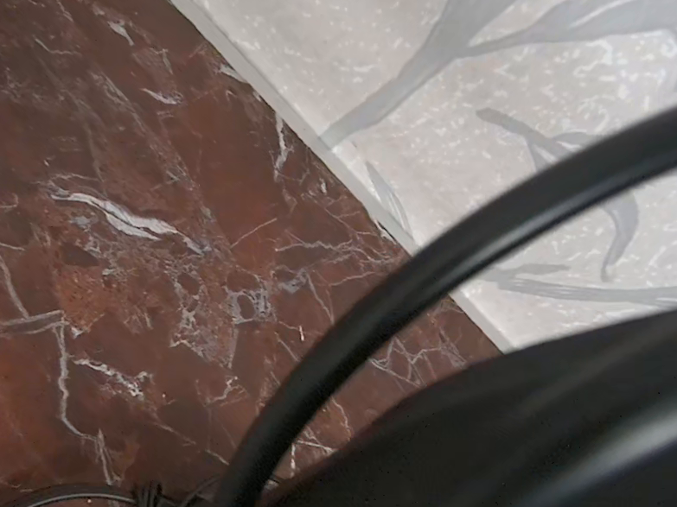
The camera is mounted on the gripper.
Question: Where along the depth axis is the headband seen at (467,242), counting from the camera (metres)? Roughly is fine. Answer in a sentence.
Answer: Seen from the camera, the headband seen at (467,242) lies at a depth of 0.07 metres.

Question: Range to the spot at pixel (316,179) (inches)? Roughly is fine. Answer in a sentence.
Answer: The distance from the camera to the spot at pixel (316,179) is 23 inches.

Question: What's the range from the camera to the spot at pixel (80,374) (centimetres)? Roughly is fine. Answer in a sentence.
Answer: The spot at pixel (80,374) appears at a camera distance of 37 centimetres.

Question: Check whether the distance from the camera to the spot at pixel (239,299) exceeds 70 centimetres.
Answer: No

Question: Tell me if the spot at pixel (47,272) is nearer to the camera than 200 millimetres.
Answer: No

